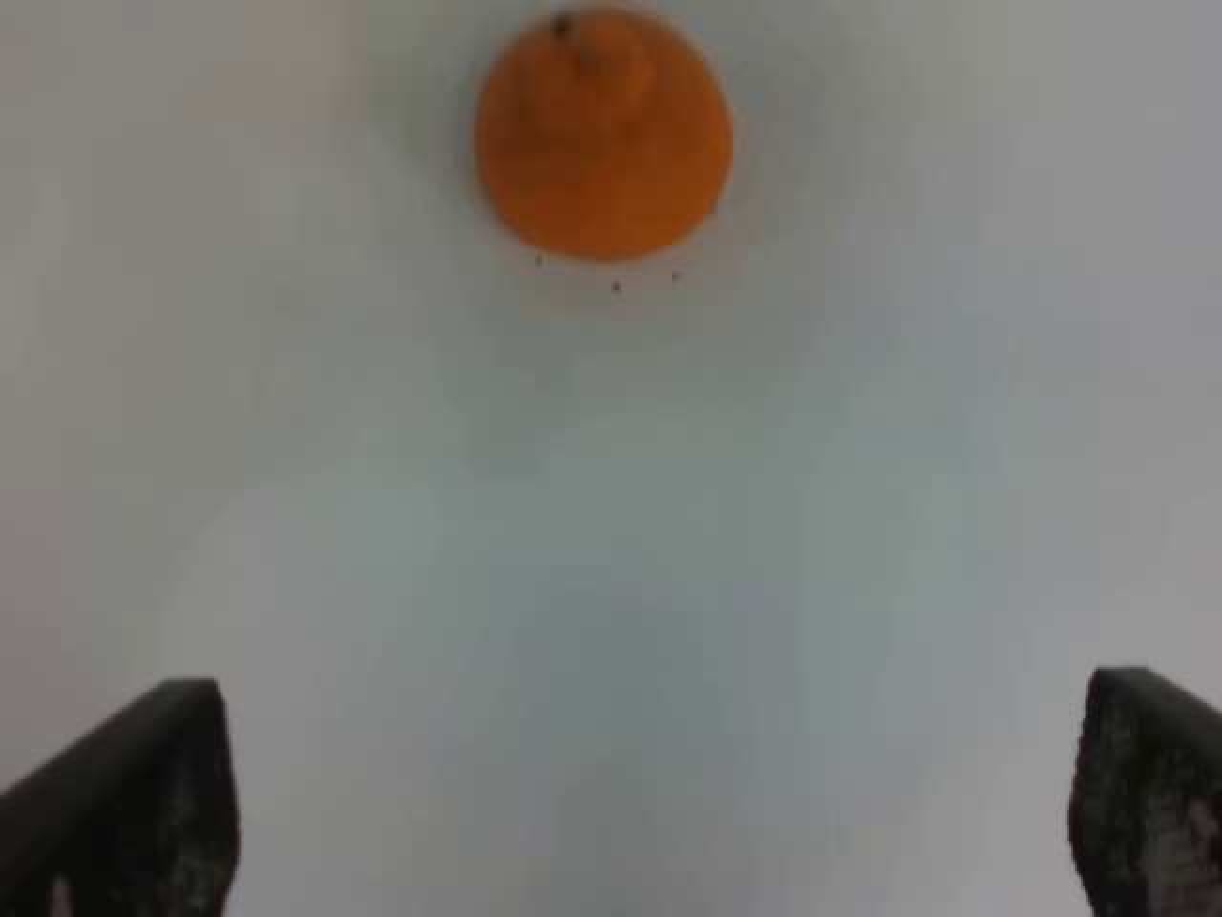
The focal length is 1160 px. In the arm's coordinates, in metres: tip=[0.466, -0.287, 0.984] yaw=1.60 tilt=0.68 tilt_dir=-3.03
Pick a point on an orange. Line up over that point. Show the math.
Orange: pixel (604, 134)
Where the gripper would land: (644, 778)
Error right in the image: about -0.010 m
Error up in the image: about 0.189 m
Image right, in the arm's axes = (cos(yaw), sin(yaw)) = (cos(1.60), sin(1.60)) = (-0.029, 1.000)
Image up, in the arm's axes = (-sin(yaw), cos(yaw)) = (-1.000, -0.029)
Move = error right * image right + error up * image up = -0.010 * (-0.029, 1.000) + 0.189 * (-1.000, -0.029) = (-0.189, -0.015) m
Goal = tip + move = (0.466, -0.287) + (-0.189, -0.015) = (0.277, -0.302) m
Distance to move = sqrt((-0.189)^2 + (-0.015)^2) = 0.190 m
Lined up to begin with (within 0.02 m)? 0.190 >= 0.02, so no
